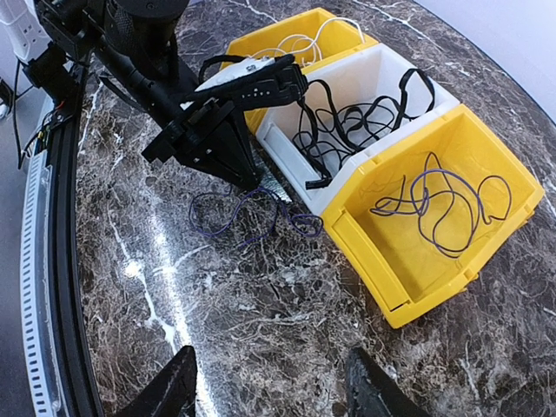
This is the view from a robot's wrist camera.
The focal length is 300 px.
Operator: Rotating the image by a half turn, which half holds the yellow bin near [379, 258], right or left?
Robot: left
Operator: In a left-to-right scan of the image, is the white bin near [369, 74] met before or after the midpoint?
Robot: after
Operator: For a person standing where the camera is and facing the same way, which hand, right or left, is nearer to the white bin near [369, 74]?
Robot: right
